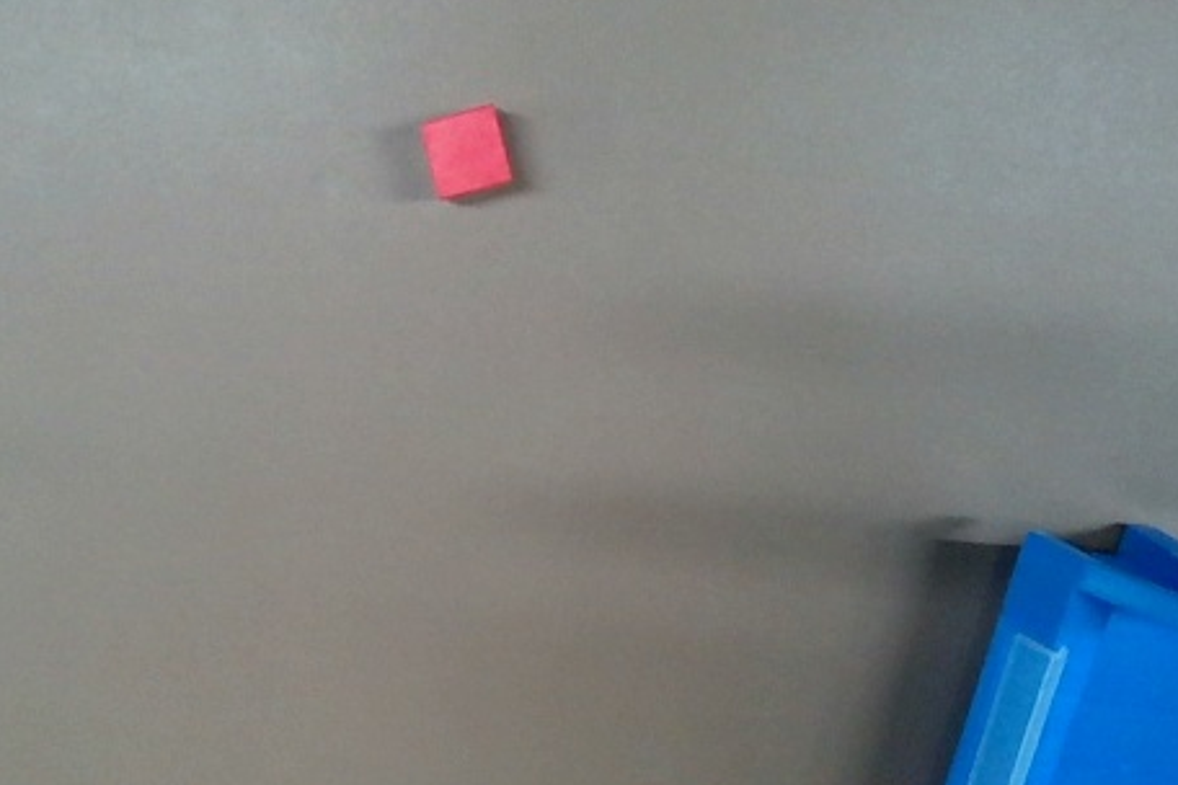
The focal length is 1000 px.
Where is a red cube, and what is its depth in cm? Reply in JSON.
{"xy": [468, 161], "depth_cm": 42.7}
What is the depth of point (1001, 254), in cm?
43.5
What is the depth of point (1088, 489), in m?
0.46
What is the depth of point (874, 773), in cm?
51.2
